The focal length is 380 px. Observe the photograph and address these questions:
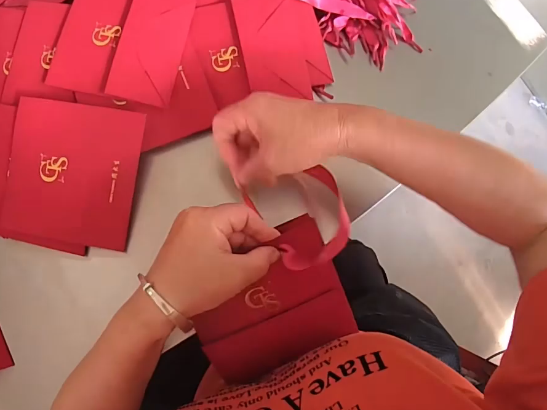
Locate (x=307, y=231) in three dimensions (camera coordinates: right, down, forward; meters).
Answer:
(0.029, 0.023, 0.327)

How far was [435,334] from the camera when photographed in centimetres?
42.3

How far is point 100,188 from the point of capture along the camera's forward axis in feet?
1.116

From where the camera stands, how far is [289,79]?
0.392m

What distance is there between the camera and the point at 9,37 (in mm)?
321

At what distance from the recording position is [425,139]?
10.39 inches

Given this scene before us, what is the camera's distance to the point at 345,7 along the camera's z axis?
422 millimetres

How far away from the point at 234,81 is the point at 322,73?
0.101 m

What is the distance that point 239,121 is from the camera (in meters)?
0.306

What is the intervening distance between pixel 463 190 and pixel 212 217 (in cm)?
19.0

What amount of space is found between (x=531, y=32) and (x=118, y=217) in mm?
705

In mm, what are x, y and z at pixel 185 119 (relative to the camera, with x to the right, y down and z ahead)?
(-88, -87, 372)

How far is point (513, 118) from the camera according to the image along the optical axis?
1401mm

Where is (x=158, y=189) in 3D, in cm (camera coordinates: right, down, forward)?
(-11.7, -1.5, 37.5)

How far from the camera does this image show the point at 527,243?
9.69 inches
